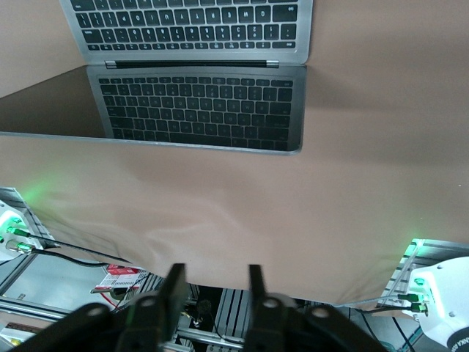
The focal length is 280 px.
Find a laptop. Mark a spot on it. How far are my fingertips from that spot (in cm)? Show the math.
Where the fingertips would meet: at (217, 280), depth ≈ 16.4 cm
Laptop: at (199, 73), depth ≈ 33.5 cm
Ahead = object depth − fingertip depth = 33.5 − 16.4 = 17.1 cm
Right of the fingertips ≈ -3.3 cm
Down from the fingertips ≈ -18.2 cm
Total distance = √(ahead² + right² + down²) = √(17.1² + (-3.3)² + (-18.2)²) = 25.2 cm
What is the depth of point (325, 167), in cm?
42.3
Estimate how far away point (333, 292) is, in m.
0.627
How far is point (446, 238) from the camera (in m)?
0.465
